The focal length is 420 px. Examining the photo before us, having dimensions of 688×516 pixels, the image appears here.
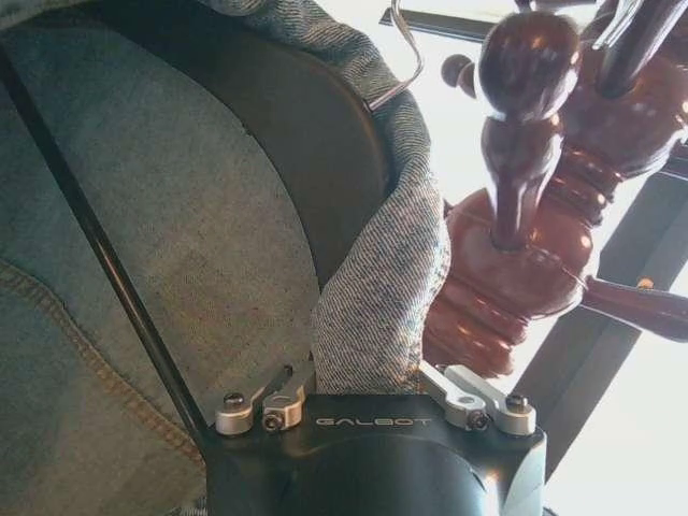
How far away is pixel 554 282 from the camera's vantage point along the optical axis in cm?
23.0

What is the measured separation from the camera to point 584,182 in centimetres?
23.4

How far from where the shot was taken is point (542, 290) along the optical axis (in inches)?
9.11

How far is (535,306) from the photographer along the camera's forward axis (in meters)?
0.234

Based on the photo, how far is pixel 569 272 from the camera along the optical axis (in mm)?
228

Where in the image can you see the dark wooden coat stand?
[527, 215]

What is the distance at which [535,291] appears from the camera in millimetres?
232

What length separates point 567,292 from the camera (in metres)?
0.231
